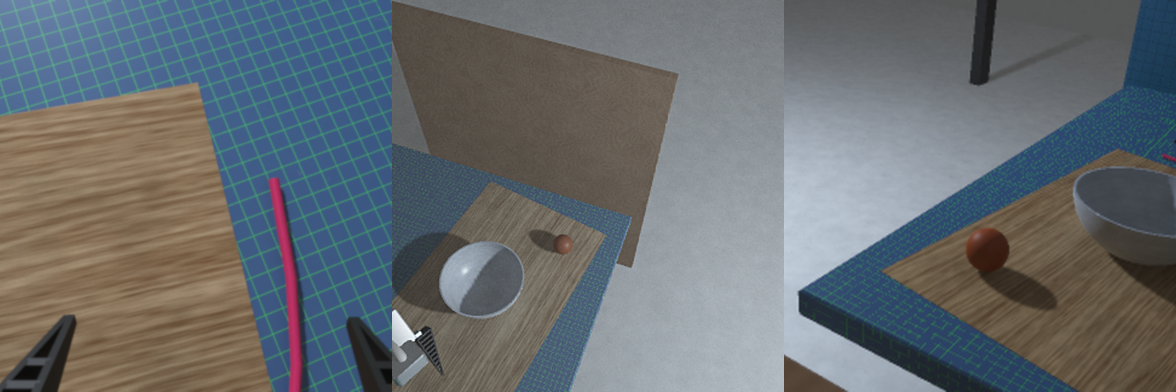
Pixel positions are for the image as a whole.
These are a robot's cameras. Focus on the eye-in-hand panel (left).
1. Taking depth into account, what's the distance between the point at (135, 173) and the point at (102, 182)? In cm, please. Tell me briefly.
Best guess: 1.7 centimetres.
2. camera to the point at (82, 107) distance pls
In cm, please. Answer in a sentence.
I'd estimate 22.2 centimetres.
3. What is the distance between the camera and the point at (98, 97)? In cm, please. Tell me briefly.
Estimated at 22.4 centimetres.
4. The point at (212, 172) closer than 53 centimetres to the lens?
Yep
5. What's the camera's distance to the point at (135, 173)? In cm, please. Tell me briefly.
Depth: 21.5 centimetres.
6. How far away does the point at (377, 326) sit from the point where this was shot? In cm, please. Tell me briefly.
Depth: 20.6 centimetres.
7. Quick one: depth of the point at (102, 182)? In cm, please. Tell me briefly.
About 21.3 centimetres from the camera.
